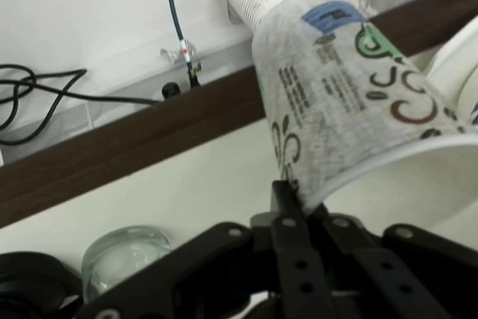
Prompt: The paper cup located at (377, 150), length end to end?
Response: 13.2 centimeters.

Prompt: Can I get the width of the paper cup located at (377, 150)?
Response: 7.0 centimeters.

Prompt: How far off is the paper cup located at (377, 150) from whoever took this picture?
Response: 13.0 centimeters.

